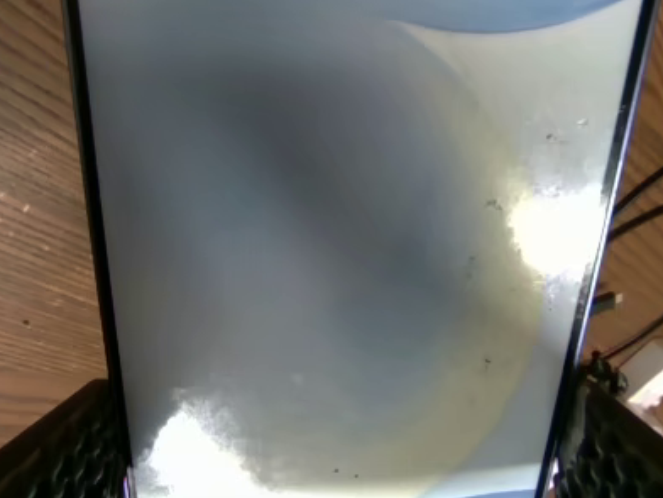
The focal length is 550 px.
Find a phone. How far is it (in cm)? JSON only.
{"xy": [359, 73], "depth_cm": 7.4}
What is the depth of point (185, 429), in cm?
9.3
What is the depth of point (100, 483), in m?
0.085
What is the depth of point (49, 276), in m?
0.214
